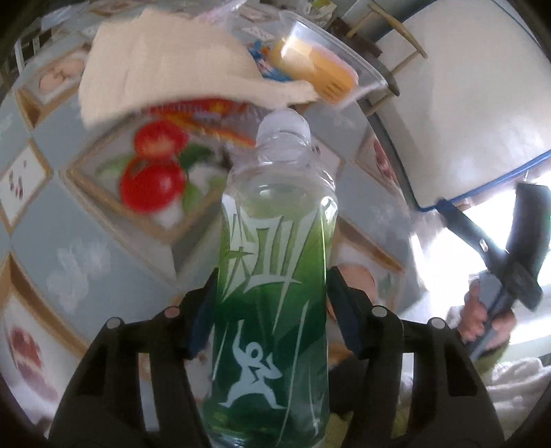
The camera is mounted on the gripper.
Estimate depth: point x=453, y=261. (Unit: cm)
148.7 centimeters
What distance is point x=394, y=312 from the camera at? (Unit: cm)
19.1 centimeters
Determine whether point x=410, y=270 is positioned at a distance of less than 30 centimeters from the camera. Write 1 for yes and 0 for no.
1
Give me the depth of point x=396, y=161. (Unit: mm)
1343 millimeters
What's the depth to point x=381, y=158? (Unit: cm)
25.8 centimeters
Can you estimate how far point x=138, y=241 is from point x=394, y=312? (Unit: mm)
245 millimeters
